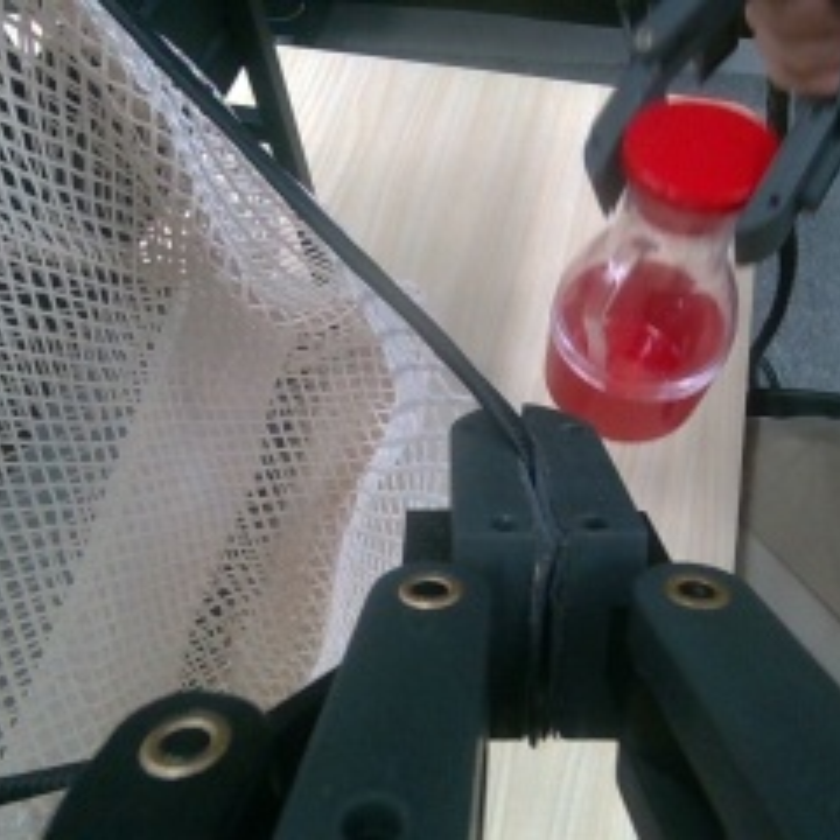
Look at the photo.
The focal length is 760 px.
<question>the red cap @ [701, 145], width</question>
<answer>The true width of the red cap @ [701, 145] is 40 millimeters.</answer>
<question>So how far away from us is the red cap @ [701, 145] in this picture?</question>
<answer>The camera is separated from the red cap @ [701, 145] by 207 millimeters.</answer>
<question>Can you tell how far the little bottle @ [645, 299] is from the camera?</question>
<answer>The little bottle @ [645, 299] has a depth from the camera of 245 millimeters.</answer>
